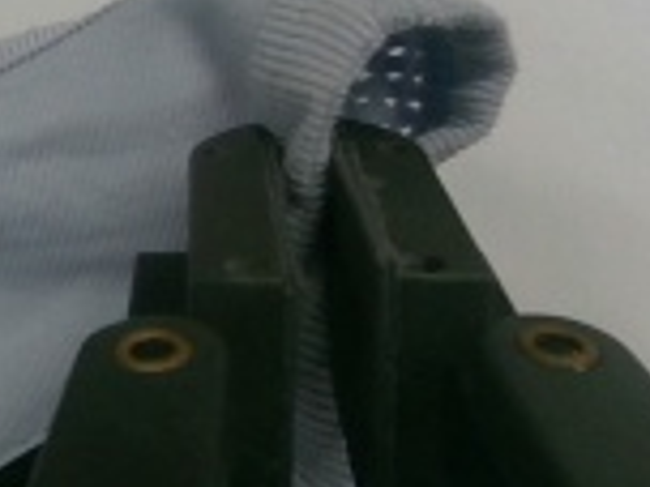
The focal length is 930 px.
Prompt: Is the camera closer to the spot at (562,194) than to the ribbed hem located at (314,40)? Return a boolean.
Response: false

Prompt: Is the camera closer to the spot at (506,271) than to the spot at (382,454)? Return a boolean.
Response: false

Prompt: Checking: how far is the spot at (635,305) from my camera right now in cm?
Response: ~17.3 cm

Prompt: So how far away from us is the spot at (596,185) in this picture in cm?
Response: ~18.4 cm

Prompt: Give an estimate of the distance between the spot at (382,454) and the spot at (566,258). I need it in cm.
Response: ~10.7 cm

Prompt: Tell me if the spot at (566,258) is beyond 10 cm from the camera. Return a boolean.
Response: true

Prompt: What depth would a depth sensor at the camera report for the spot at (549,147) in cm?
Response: ~18.6 cm

